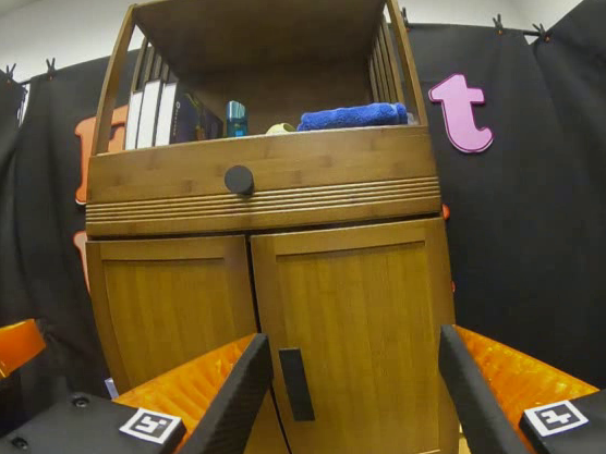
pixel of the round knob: (239, 180)
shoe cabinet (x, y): (264, 243)
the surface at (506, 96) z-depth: 99.1 cm
